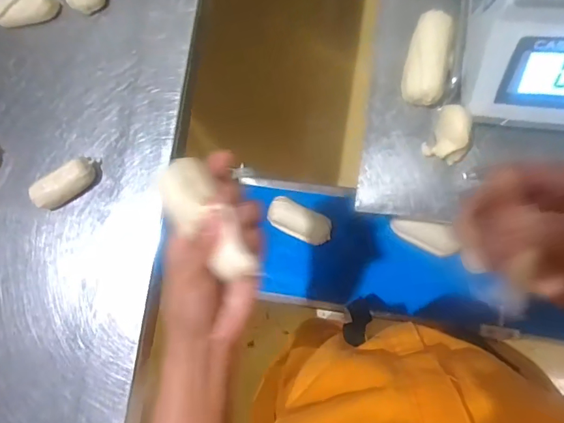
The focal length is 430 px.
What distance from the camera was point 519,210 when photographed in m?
0.21

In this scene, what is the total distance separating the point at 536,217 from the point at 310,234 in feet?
1.32

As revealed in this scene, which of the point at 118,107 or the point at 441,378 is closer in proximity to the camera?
the point at 441,378

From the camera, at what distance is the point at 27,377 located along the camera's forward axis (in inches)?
22.39

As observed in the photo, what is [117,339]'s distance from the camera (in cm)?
56.1

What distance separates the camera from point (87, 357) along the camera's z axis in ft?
1.82

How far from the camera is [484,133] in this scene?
0.44 metres

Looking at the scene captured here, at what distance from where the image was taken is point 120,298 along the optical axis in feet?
1.86

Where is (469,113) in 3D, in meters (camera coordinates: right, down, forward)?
(0.173, -0.090, 0.418)

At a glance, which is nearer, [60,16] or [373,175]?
[373,175]

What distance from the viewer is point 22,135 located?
0.57m

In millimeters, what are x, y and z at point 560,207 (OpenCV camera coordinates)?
(149, -2, 245)

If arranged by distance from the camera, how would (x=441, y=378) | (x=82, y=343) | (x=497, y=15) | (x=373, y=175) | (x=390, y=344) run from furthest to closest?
(x=82, y=343)
(x=373, y=175)
(x=497, y=15)
(x=390, y=344)
(x=441, y=378)

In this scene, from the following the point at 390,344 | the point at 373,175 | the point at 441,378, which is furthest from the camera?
the point at 373,175

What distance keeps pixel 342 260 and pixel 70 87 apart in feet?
1.47

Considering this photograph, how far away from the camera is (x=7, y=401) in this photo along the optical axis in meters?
0.58

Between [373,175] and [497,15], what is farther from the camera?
[373,175]

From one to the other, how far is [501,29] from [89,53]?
497 millimetres

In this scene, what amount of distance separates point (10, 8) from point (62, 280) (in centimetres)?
37.2

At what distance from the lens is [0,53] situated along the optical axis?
59.3 centimetres

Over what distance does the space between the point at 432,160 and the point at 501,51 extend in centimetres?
11.3

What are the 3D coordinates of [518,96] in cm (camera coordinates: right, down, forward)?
(20.5, -9.9, 39.4)

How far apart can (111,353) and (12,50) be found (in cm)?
44.3
